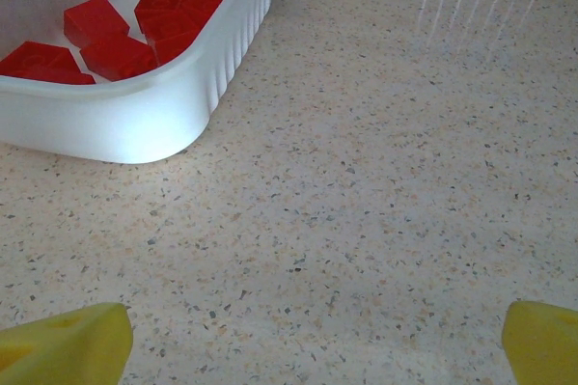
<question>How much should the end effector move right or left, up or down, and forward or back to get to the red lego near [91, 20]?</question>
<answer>Approximately 16.0 centimeters to the left, 5.7 centimeters up and 22.4 centimeters forward.</answer>
